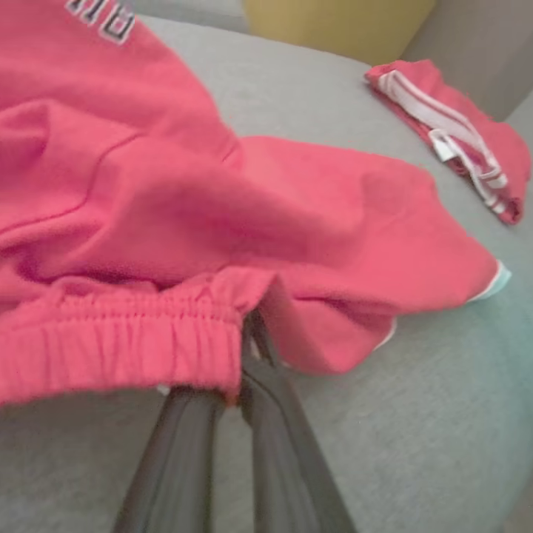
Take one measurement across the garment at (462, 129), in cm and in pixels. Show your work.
Physical size ≈ 18.7 cm
Opposite edges: (394, 61), (524, 192)
Apparent size = √((524 − 394)² + (192 − 61)²) = 185 px
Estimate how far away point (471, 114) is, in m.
0.431
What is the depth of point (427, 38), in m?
0.716
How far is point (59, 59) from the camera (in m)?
0.132
